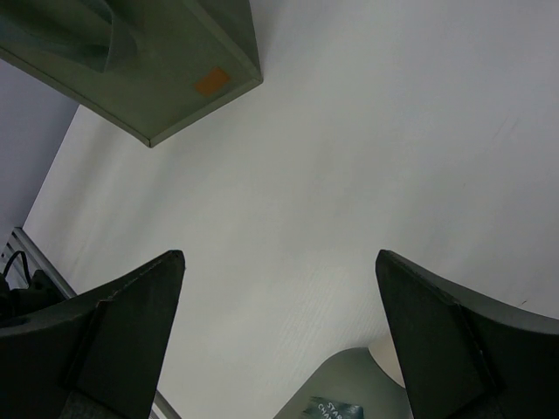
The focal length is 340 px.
In the pointing direction, the distance still to close between the jaws and the bag at (152, 65) is 0.368 meters.
To line up with the bag at (152, 65), the gripper must shift left.
